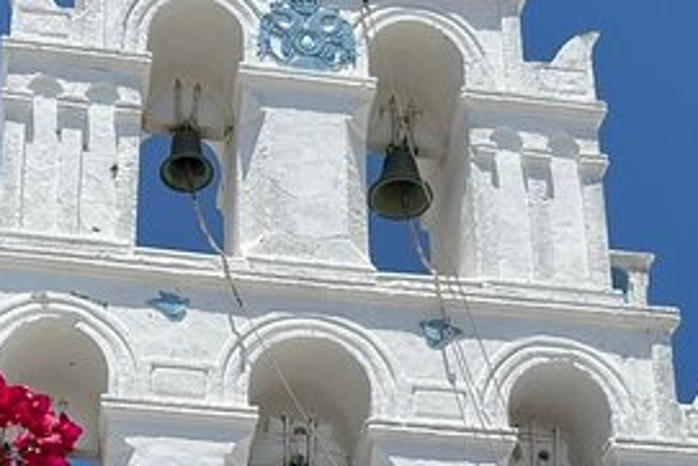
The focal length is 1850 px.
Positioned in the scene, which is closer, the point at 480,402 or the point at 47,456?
the point at 47,456

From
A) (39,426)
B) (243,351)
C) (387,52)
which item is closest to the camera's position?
(39,426)

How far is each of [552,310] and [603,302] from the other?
0.31 meters

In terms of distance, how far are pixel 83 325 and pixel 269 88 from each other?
1936mm

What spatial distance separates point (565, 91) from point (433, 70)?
2.59ft

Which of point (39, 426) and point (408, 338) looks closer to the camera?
point (39, 426)

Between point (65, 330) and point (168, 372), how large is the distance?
1.87 ft

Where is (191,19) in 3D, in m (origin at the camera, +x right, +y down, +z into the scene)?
(-0.91, -1.24, 10.74)

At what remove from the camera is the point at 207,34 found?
35.5 ft

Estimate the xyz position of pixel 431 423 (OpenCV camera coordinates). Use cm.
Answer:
(41, 96, 929)

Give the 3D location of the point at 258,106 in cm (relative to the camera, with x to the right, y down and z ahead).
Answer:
(-50, -70, 1031)

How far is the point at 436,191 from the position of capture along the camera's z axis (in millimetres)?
11046

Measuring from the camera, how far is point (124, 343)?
920cm

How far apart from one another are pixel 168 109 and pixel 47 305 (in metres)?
2.12

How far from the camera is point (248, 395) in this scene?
9375 millimetres

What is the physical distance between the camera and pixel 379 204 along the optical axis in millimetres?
10672

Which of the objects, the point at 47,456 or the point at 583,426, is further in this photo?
the point at 583,426

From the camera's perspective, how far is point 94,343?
9196 millimetres

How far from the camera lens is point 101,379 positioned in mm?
9292

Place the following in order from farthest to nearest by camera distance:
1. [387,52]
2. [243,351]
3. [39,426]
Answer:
[387,52] > [243,351] > [39,426]

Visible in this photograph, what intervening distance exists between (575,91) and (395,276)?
190 cm

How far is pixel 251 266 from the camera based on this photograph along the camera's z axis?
378 inches

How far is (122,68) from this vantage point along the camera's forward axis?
10250mm
